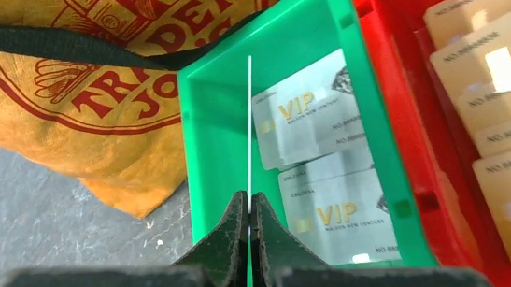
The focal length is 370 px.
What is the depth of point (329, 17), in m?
0.20
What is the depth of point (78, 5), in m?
0.17
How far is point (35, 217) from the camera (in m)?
0.54
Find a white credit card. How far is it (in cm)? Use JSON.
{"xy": [306, 118], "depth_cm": 23.9}
